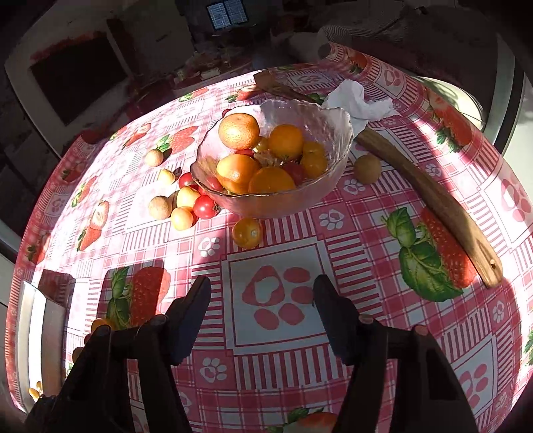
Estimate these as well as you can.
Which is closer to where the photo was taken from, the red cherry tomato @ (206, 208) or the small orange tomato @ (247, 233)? The small orange tomato.
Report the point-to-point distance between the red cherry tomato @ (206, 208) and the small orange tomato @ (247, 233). ~1.8 inches.
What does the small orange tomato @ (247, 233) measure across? ~0.8 inches.
